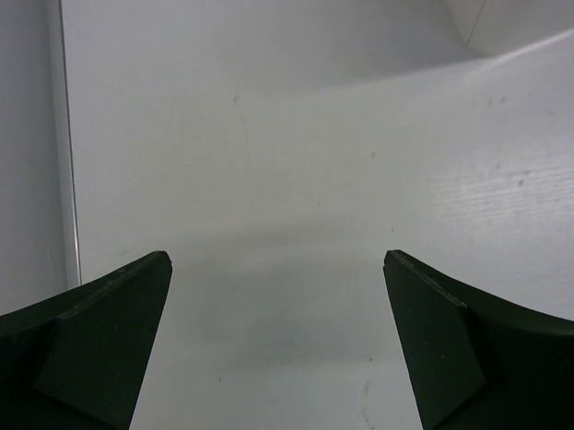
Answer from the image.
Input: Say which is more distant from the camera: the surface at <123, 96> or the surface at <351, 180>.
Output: The surface at <123, 96>
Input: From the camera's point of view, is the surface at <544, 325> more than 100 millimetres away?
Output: No
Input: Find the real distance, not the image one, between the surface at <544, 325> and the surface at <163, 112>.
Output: 318 millimetres
